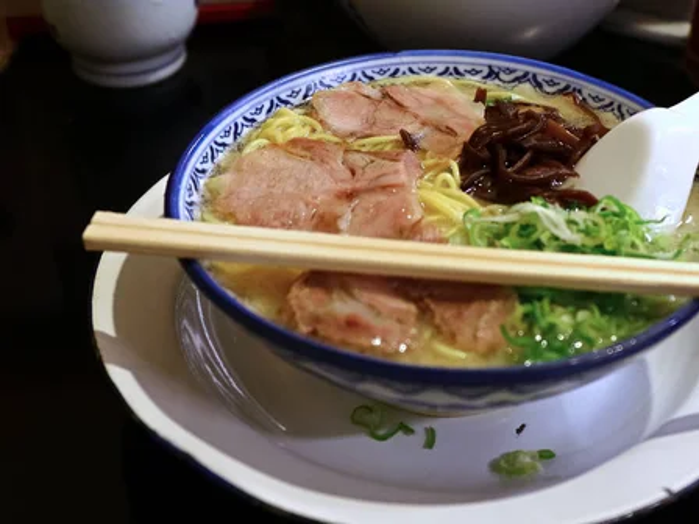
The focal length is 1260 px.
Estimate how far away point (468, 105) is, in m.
0.479
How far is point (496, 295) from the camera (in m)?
0.371
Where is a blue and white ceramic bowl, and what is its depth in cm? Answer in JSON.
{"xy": [428, 378], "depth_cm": 34.0}
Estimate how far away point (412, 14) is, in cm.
57.0
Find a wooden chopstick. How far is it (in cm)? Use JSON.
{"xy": [451, 262], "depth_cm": 36.1}
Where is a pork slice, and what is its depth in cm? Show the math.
Pixel: (401, 113)
Edge pixels: (312, 105), (482, 122)
Span in the image = sqrt((482 - 312)**2 + (122 - 105)**2) = 171 px
True span ~ 6.3 cm
Depth = focal length * true span / span in the image = 1260 * 6.3 / 171 = 46.4 cm
